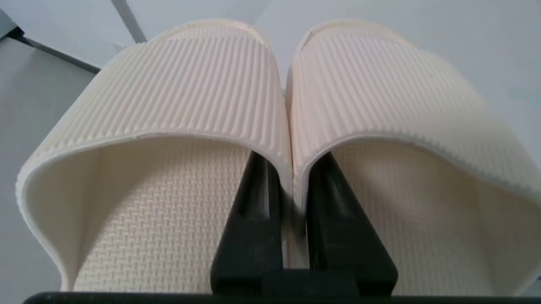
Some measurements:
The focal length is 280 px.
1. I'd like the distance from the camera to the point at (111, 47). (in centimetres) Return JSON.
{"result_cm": 86.4}
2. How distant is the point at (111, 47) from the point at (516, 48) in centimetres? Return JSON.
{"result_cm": 98.4}
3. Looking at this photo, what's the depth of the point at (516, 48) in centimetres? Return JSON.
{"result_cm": 36.5}
